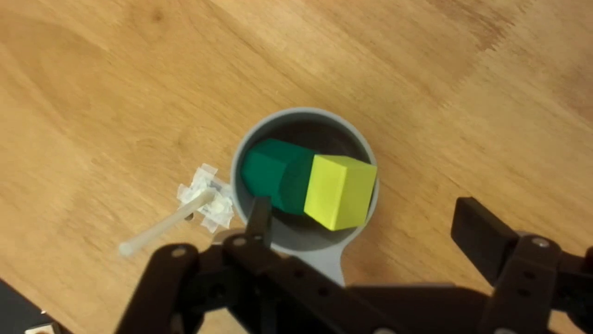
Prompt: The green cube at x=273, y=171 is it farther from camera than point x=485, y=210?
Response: Yes.

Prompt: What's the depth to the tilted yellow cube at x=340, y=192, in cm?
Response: 17.7 centimeters.

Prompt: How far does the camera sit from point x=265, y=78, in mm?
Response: 249 millimeters.

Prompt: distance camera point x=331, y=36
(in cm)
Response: 24.0 centimeters.

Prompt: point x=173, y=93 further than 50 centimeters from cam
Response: No.

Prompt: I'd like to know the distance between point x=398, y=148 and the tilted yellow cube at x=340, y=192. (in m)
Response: 0.088 meters.

